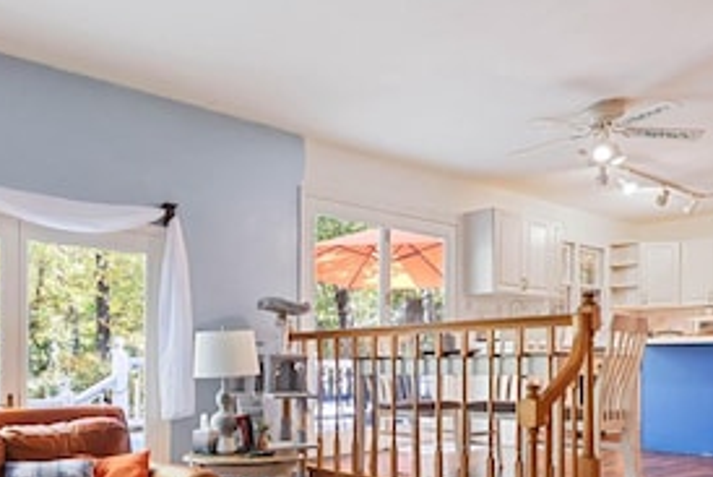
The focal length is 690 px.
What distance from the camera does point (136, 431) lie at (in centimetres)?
419

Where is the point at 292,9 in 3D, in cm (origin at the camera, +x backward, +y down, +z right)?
(-356, -106, -33)

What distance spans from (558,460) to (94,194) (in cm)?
301

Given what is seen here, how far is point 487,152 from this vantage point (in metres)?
5.96

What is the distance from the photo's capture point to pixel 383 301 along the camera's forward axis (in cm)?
593

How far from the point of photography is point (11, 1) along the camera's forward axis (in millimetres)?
3403

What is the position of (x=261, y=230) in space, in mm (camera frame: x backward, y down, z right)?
(-5019, -28, -700)

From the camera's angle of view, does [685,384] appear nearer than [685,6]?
No

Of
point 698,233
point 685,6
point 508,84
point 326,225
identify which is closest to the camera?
point 685,6

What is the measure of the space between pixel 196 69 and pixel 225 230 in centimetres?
110

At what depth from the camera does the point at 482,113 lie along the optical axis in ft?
16.6

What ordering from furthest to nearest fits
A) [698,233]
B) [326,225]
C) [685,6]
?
[698,233]
[326,225]
[685,6]

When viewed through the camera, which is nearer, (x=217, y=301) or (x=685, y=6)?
(x=685, y=6)

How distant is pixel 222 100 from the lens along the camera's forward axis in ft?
15.3

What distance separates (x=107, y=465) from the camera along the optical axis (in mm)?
3123

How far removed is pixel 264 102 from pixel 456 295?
2.79 meters

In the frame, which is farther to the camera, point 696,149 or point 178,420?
point 696,149

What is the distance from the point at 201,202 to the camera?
15.4 ft

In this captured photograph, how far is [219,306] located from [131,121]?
130 centimetres

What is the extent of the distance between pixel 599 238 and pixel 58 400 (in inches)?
252

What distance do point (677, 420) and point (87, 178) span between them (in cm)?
510

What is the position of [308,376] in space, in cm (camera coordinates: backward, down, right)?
(-485, 100, -36)

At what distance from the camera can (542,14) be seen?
373 cm
